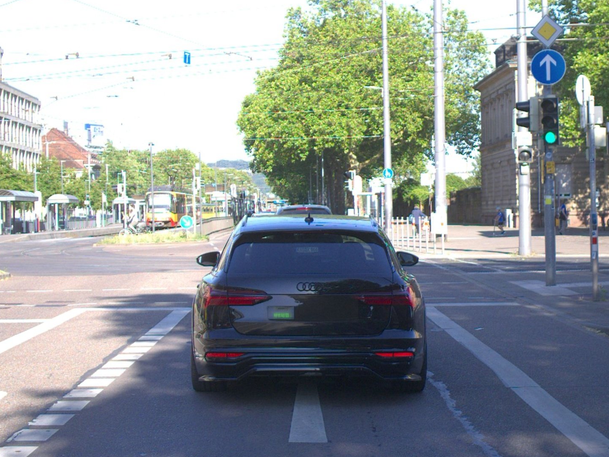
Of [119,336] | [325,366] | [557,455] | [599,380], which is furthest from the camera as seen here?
[119,336]

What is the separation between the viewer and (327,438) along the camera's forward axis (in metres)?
9.66

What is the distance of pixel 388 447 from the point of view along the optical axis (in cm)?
933

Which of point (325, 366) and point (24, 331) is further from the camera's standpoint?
point (24, 331)

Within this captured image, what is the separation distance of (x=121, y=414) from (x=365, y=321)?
1.92 metres

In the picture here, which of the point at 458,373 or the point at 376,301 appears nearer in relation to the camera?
the point at 376,301

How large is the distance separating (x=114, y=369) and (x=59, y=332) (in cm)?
416

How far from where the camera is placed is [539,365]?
1367 centimetres

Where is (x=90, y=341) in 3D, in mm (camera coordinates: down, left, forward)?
(1253, 2398, 16327)

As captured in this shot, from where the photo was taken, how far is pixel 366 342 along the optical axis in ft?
34.4

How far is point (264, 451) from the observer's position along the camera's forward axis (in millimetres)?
9104

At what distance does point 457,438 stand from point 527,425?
0.52m

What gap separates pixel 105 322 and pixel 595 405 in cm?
924

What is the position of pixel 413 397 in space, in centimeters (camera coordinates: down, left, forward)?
(128, -84, 1110)

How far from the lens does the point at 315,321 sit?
10.5 m

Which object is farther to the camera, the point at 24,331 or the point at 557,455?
the point at 24,331

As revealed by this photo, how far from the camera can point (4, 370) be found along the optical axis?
13564mm

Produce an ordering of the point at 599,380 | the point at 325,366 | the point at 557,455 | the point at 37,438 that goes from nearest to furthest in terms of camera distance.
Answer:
the point at 557,455 → the point at 37,438 → the point at 325,366 → the point at 599,380

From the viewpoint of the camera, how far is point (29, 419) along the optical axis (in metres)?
10.5

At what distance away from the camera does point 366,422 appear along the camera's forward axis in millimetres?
10242

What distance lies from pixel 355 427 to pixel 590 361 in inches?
178

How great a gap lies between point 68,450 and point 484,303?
1351cm

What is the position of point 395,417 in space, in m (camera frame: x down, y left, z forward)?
(1.37, -0.66, 10.59)
